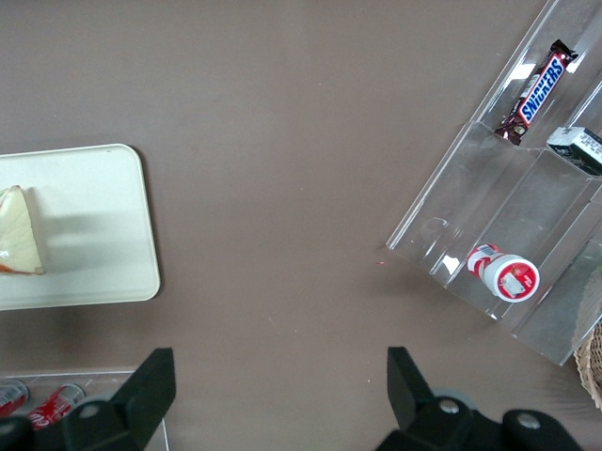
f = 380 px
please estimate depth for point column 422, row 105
556 mm
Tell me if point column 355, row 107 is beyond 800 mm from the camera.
no
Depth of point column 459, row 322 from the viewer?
611 mm
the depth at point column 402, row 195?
580 mm
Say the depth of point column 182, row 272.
624 mm
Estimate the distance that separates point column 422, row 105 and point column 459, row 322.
351 mm
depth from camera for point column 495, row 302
578 mm
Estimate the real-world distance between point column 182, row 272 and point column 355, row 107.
387 mm
